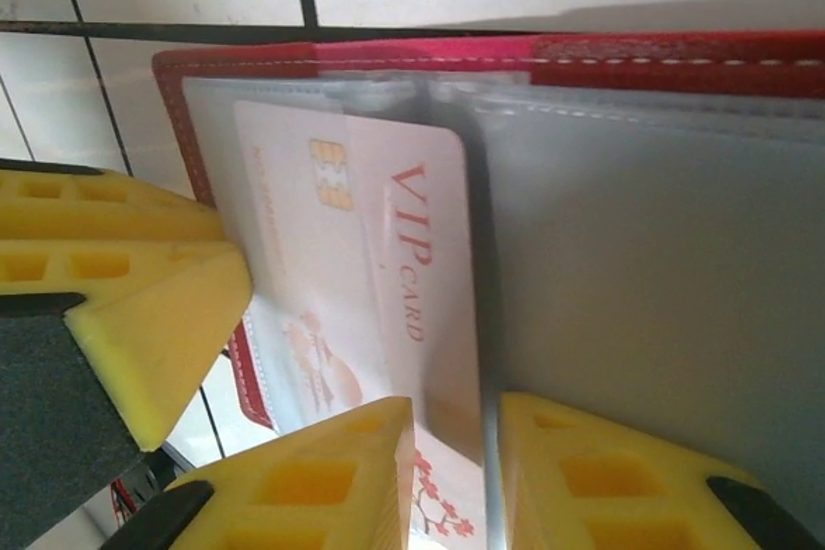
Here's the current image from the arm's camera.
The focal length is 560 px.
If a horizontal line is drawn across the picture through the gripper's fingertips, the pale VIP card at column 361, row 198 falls above it.
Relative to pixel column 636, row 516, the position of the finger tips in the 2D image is higher.
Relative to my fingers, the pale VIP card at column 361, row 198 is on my left.
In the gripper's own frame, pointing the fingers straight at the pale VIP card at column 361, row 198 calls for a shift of 0.015m left and 0.035m up.
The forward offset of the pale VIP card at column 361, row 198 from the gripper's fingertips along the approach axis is 0.014m.
